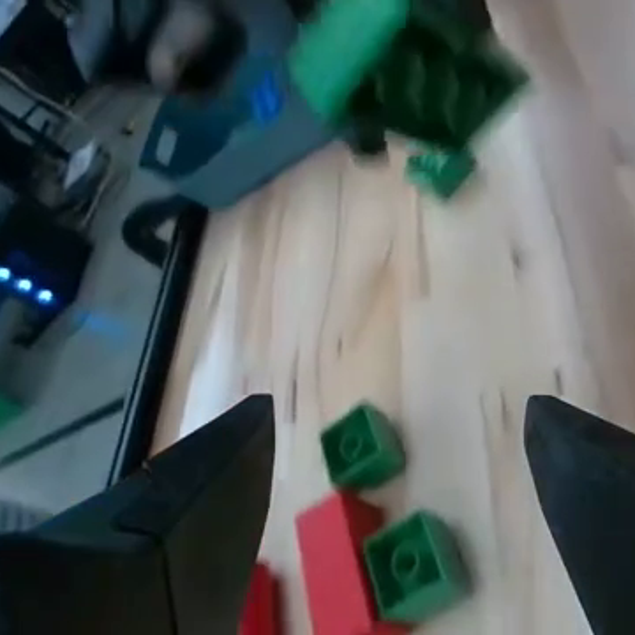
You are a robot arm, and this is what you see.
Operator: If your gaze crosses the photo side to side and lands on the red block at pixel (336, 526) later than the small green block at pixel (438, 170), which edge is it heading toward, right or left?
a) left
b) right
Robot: a
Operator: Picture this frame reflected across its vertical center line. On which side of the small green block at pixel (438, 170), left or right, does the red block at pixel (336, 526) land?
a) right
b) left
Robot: a
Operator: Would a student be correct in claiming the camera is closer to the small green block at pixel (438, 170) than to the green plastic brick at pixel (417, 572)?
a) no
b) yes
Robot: a
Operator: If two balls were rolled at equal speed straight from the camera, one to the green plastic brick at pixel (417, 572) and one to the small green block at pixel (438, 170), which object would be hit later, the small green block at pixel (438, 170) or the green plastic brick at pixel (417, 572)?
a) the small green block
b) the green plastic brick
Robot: a
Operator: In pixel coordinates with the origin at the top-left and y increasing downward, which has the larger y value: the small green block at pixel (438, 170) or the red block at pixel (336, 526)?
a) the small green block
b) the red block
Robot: b
